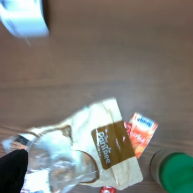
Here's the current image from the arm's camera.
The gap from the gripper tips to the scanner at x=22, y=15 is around 366 millimeters.
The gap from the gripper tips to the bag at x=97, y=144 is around 204 millimeters.
